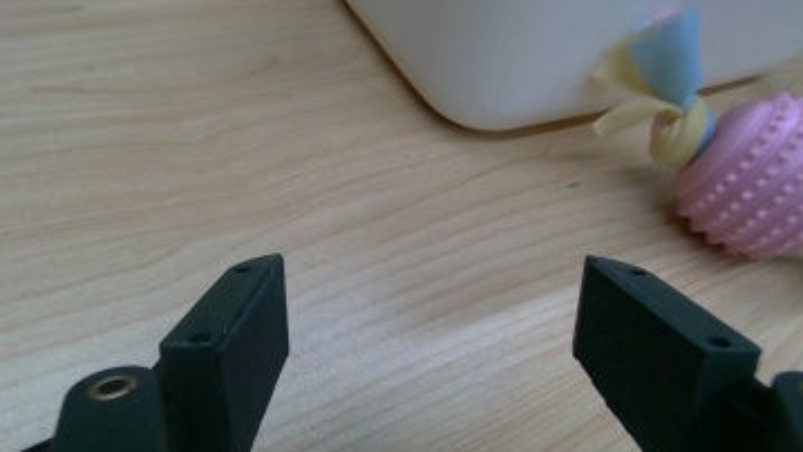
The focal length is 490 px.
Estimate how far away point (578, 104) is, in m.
0.207
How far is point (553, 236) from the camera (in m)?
0.188
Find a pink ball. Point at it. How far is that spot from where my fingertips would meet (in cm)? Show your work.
Where the fingertips would meet: at (426, 294), depth ≈ 11.4 cm
Pink ball: at (768, 186), depth ≈ 15.9 cm
Forward = object depth − fingertip depth = 15.9 − 11.4 = 4.5 cm
Right of the fingertips ≈ 11.7 cm
Down from the fingertips ≈ -3.2 cm
Straight-line distance = √(forward² + right² + down²) = √(4.5² + 11.7² + (-3.2)²) = 12.9 cm
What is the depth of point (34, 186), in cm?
16.4
